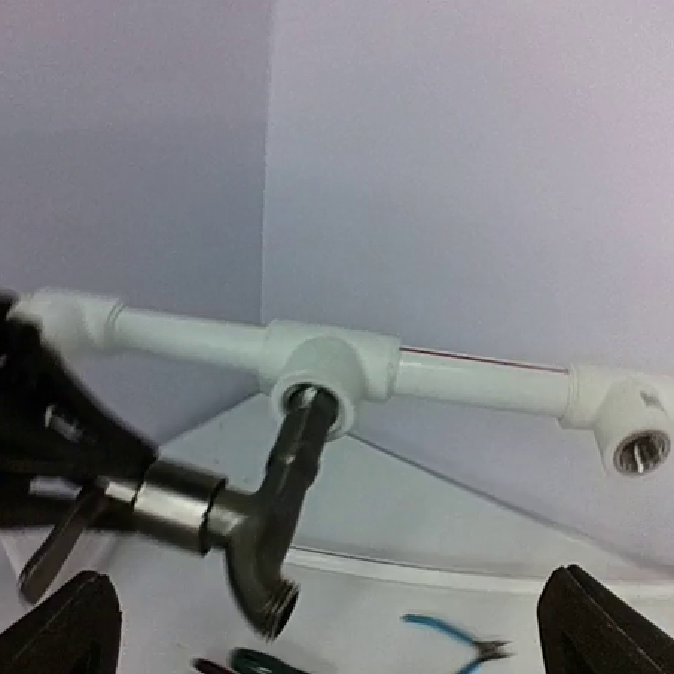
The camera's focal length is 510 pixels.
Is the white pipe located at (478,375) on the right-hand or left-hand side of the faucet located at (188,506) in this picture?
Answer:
Right
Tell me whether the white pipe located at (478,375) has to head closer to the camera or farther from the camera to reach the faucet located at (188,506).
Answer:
Closer
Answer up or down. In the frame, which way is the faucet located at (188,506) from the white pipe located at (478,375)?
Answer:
Down
